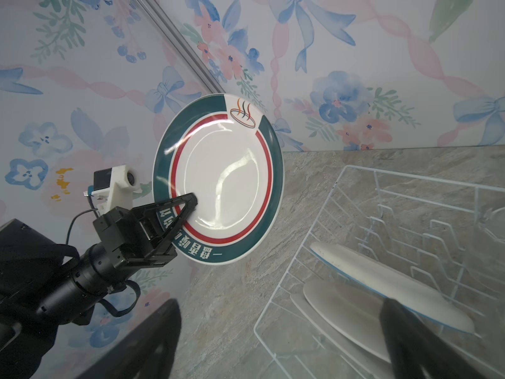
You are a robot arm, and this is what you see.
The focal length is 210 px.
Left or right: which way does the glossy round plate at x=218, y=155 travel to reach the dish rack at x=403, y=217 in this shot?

Right

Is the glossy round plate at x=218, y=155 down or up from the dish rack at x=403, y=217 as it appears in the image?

Up

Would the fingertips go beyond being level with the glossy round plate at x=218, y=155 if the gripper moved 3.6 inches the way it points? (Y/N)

N

